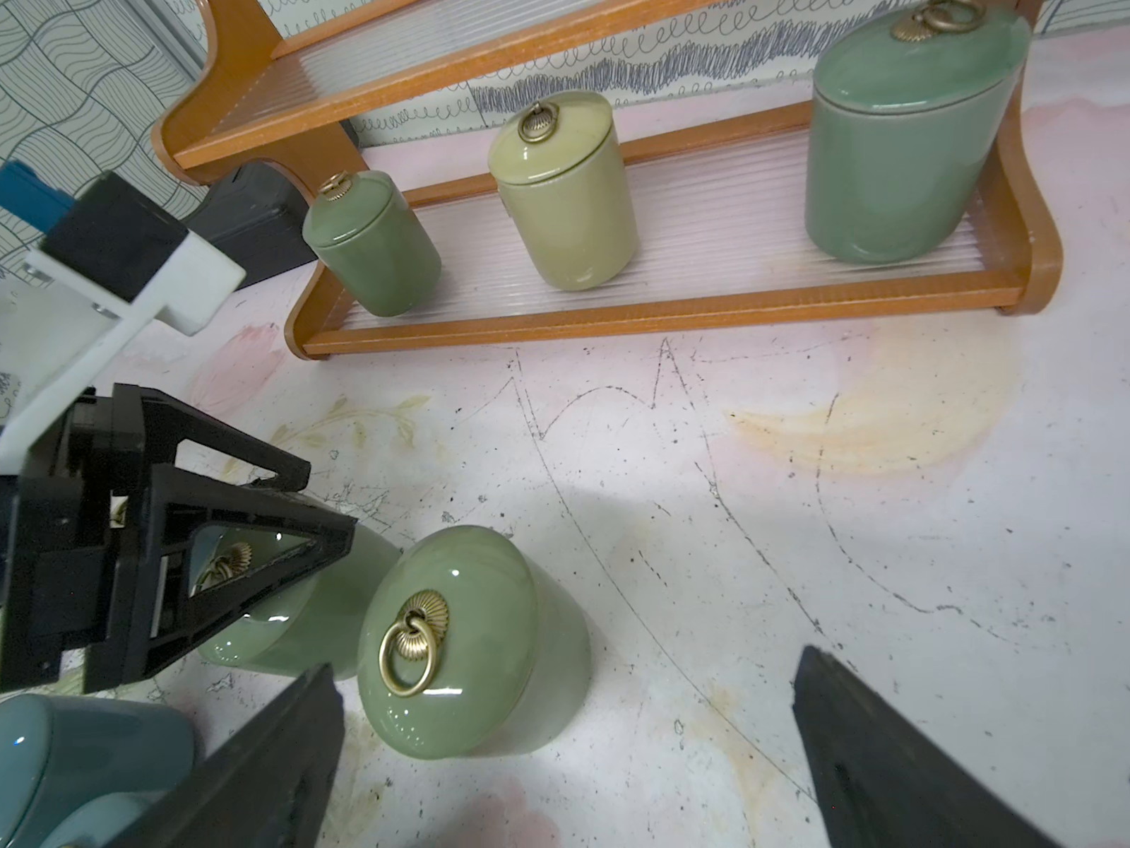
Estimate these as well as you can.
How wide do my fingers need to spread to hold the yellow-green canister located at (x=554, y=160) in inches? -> 3.0 in.
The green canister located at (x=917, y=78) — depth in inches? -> 7.7 in.
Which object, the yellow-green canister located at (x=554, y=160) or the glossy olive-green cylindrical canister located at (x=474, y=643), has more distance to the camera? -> The yellow-green canister.
